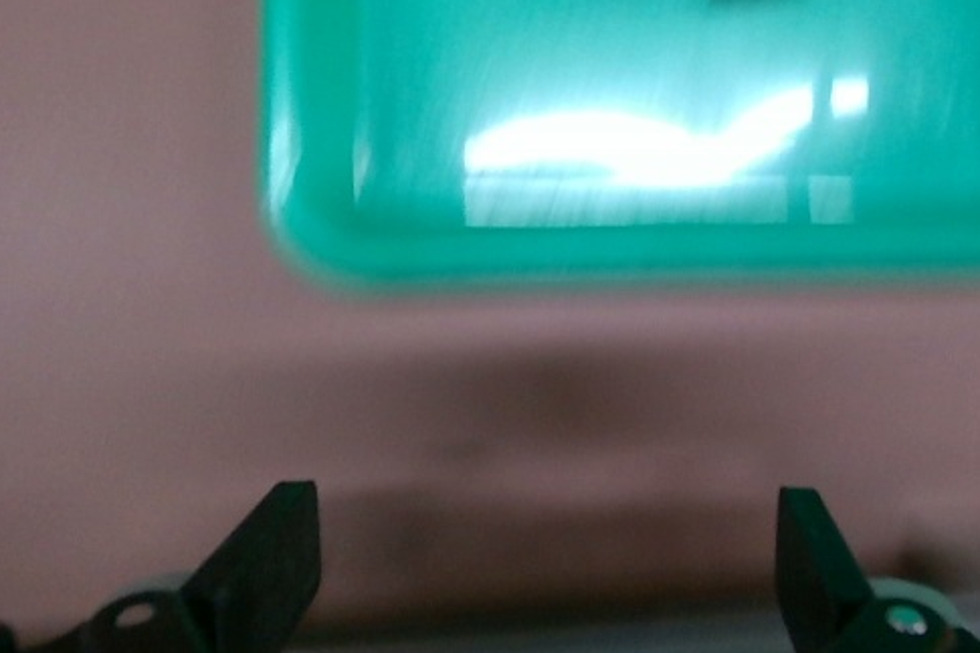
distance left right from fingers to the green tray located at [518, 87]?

16 mm left.

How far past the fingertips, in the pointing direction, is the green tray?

90 mm.

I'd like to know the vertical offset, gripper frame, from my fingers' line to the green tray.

91 mm up.

